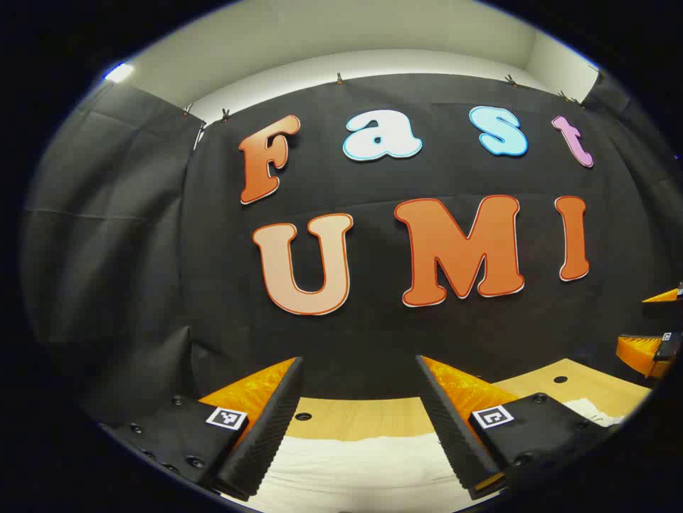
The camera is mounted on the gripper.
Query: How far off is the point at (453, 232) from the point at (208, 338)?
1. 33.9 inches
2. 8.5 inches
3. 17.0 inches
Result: 1.
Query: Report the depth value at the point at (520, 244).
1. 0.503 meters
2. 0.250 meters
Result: 1.
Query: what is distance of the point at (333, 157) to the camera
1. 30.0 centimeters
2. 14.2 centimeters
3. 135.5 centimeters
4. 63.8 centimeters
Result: 4.
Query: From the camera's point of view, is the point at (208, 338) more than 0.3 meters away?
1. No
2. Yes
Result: 2.
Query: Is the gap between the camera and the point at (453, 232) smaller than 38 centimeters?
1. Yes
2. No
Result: 2.
